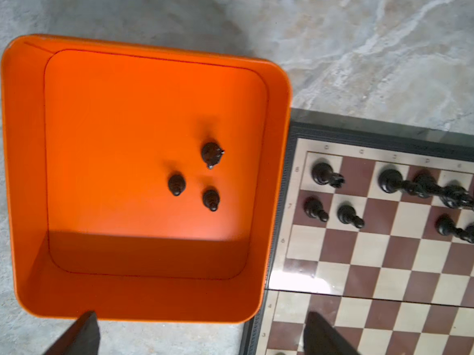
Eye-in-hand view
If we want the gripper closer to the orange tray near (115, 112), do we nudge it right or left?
left
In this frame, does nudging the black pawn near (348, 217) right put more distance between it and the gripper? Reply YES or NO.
YES.
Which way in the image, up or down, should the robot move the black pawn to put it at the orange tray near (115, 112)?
up
